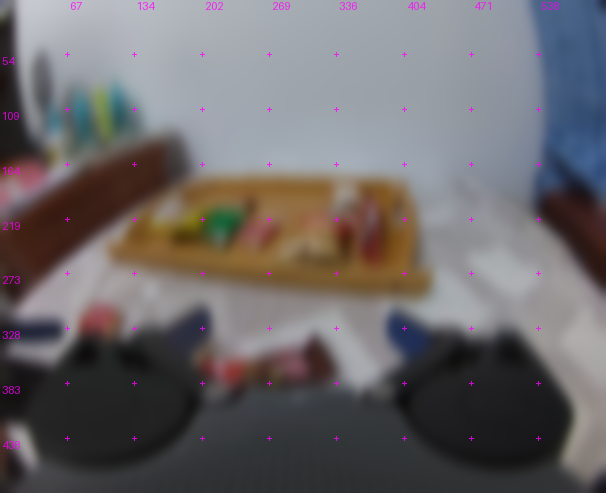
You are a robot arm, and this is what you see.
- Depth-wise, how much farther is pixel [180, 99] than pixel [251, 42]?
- 0.121 m.
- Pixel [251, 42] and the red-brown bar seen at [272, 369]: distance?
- 0.670 m.
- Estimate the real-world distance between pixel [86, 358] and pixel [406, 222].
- 0.290 m.
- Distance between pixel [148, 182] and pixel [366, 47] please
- 0.604 m.
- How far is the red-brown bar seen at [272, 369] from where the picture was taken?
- 0.174 m.
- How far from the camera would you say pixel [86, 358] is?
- 0.066 m.
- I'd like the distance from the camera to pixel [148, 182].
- 0.630 m.
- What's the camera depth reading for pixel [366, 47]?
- 0.487 m.
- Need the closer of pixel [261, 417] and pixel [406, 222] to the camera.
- Pixel [261, 417].
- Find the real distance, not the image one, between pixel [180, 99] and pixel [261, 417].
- 0.812 m.
